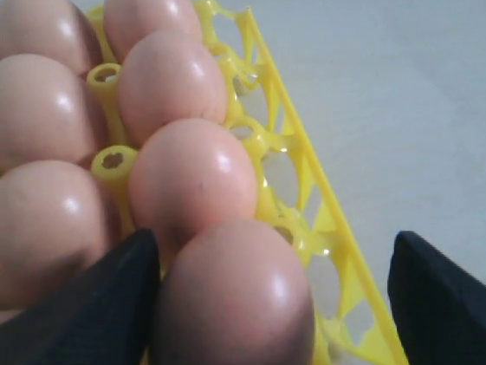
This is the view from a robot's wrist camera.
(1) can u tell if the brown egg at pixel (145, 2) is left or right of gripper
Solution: left
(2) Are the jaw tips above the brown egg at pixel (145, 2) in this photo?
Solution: no
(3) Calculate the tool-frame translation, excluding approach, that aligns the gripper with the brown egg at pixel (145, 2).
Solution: left: 5.1 centimetres, up: 6.7 centimetres
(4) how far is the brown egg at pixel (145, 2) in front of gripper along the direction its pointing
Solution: 8.1 centimetres
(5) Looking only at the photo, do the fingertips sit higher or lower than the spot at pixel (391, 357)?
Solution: higher
